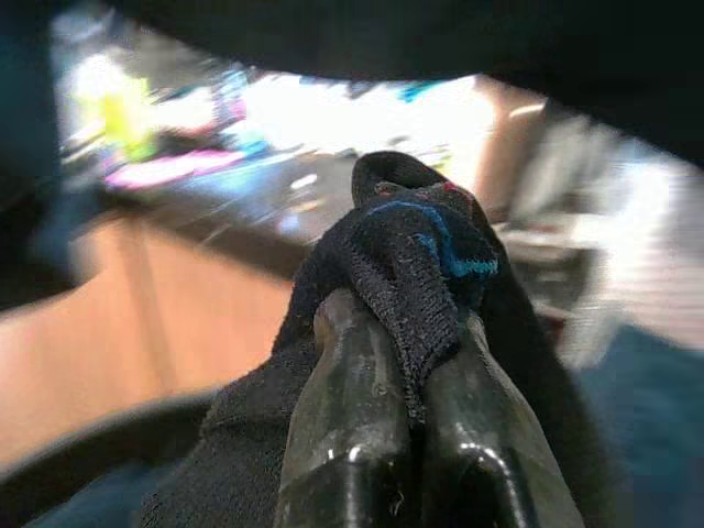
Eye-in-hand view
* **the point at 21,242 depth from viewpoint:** 18.5 cm.
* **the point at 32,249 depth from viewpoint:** 19.1 cm.
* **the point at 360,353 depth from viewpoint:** 6.5 cm.
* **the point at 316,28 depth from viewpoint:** 15.9 cm.
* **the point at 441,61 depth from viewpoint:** 16.0 cm.
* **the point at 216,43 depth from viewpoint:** 17.7 cm.
